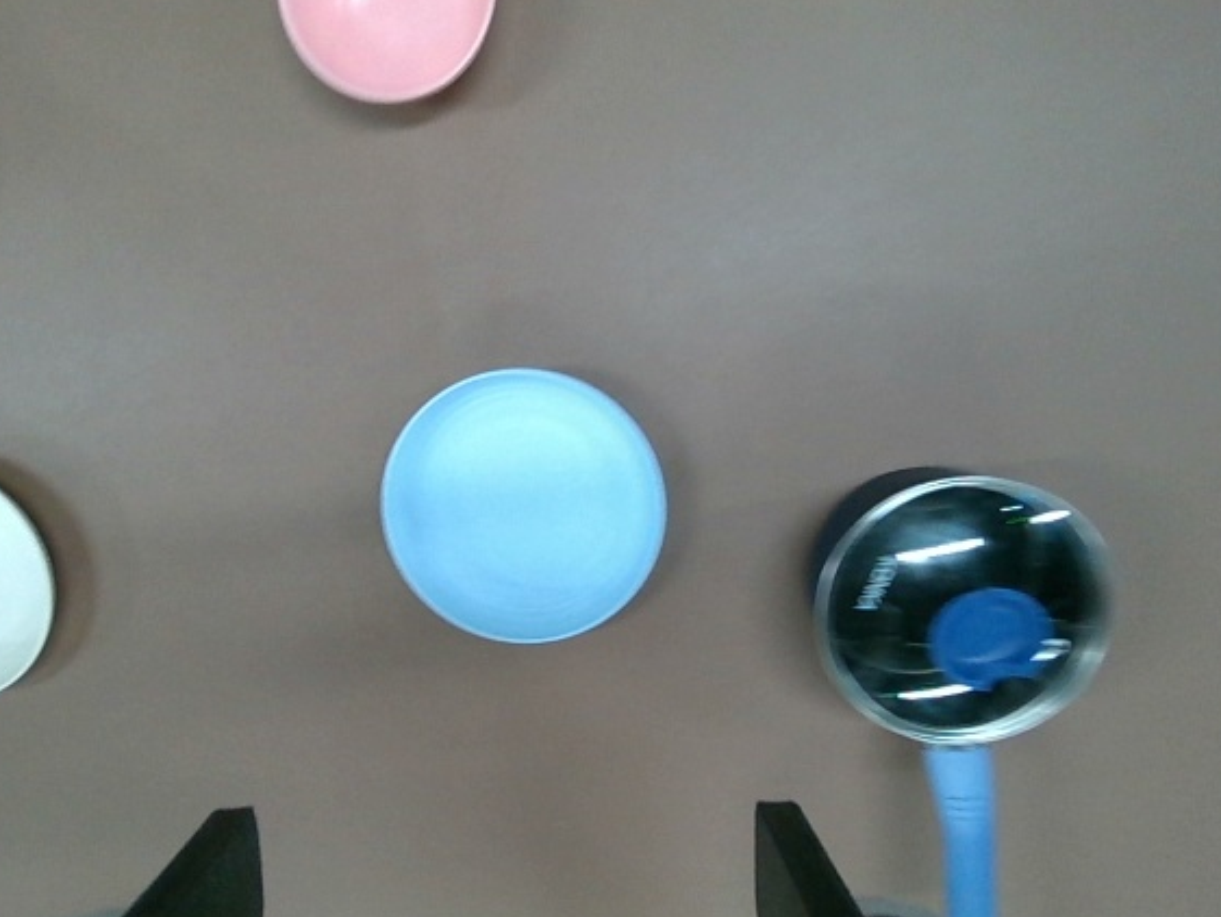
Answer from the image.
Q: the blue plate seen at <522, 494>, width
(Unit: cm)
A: 20.1 centimeters
